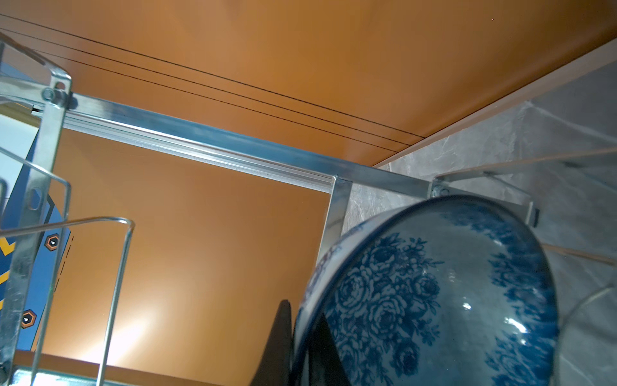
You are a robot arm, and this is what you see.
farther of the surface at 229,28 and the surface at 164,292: The surface at 164,292.
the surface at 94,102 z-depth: 5.3 inches.
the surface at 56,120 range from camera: 5.2 inches.
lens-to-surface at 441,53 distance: 7.8 inches.
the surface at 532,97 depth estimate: 6.8 inches.
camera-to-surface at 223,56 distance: 10.6 inches.
